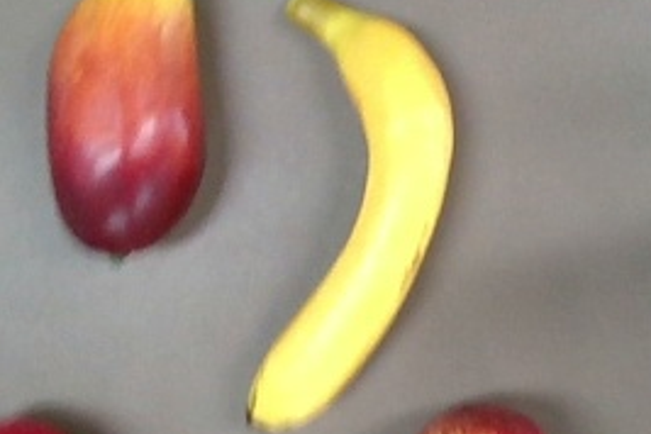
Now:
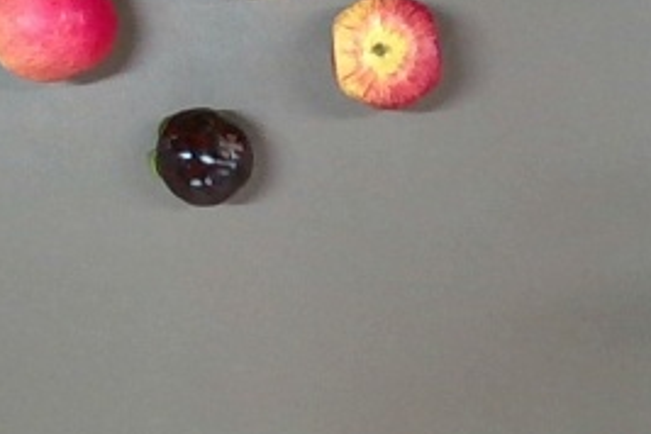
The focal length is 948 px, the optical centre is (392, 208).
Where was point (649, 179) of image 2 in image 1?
out of view
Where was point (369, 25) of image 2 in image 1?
out of view
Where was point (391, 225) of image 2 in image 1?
out of view
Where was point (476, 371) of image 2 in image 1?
out of view
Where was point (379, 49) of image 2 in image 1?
out of view
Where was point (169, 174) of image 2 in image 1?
out of view
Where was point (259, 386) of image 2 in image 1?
out of view
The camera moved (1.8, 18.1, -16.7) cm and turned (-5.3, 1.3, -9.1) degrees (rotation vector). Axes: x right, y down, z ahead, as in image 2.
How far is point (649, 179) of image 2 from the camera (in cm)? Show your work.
Match in image 1: out of view, so can't triangulate
Estimated depth ≈ 61.1 cm
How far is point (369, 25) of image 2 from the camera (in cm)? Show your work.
Match in image 1: out of view, so can't triangulate
Estimated depth ≈ 54.6 cm
